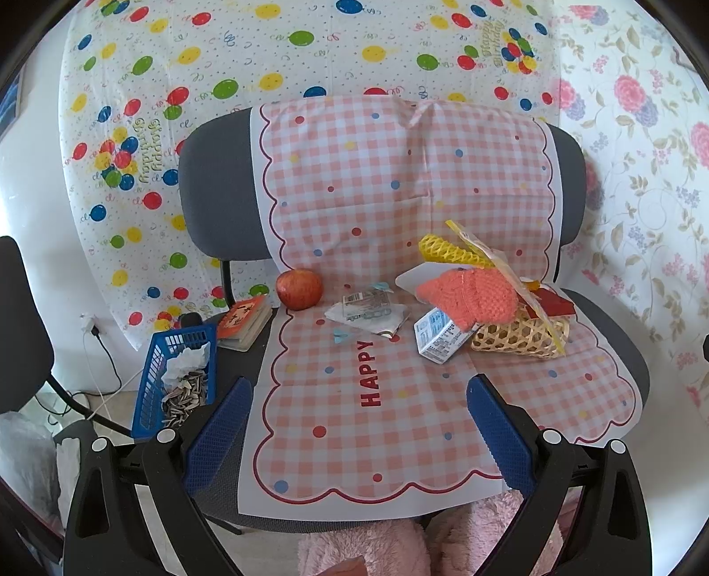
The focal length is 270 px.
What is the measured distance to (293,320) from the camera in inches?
17.46

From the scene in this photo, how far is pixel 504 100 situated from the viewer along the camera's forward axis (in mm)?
509

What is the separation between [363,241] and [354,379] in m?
0.227

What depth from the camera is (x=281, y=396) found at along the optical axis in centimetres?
31.5

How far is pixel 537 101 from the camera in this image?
1.674 feet

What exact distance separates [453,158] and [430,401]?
1.240 feet

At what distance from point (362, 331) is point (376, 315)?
0.032 m

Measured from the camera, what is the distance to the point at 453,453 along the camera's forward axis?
236 millimetres

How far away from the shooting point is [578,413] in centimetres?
24.4

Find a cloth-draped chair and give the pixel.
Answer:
(211, 212)

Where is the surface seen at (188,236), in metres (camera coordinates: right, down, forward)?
(-0.388, -0.124, 0.552)

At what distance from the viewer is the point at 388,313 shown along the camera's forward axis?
1.355 ft

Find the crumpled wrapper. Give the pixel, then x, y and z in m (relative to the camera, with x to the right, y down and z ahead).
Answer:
(365, 310), at (0.018, 0.035, 0.428)

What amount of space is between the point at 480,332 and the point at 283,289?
314mm

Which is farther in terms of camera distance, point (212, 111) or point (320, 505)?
point (212, 111)

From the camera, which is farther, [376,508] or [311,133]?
[311,133]

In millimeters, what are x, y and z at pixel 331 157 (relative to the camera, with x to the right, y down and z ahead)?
(-36, -206, 397)

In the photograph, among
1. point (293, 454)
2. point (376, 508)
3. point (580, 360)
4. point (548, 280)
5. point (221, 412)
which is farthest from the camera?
point (548, 280)

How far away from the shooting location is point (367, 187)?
1.344 feet
